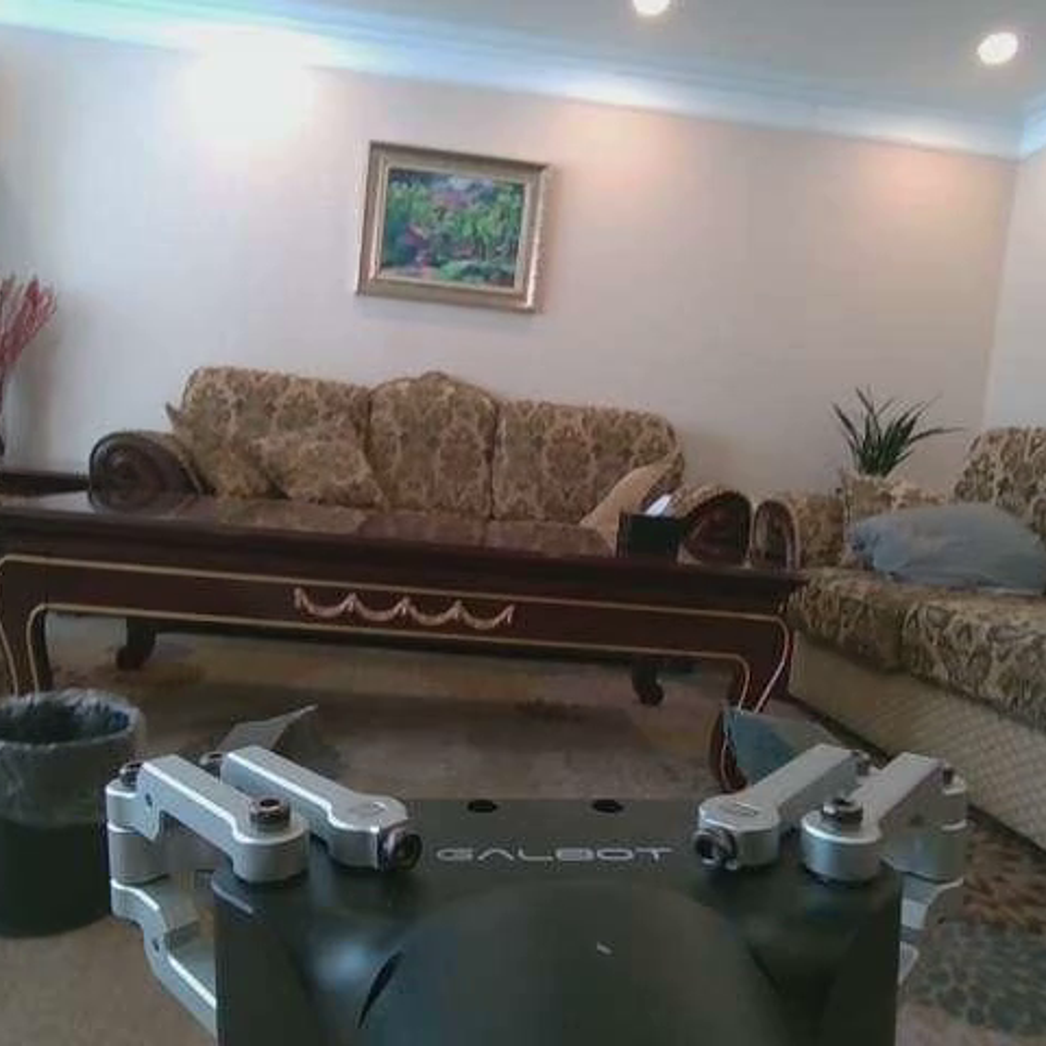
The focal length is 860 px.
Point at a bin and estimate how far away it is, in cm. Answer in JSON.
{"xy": [42, 794], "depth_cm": 108.1}
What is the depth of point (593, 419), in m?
3.55
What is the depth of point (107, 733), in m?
1.29
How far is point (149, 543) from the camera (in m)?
1.70
